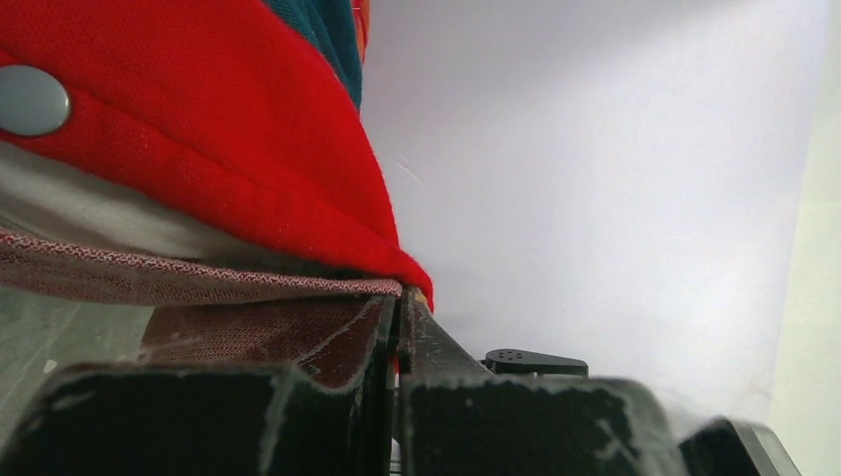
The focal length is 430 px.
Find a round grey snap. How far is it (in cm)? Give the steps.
Location: (33, 93)
Edges: (35, 67), (35, 135)
Size in the image = 135 − 67 = 68 px
Real size ≈ 1.5 cm
Distance from the camera = focal length × real size ÷ size in the image = 430 × 1.5 ÷ 68 = 9.5 cm
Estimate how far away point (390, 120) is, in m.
0.76
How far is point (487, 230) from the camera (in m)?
0.76
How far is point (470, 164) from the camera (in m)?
0.75
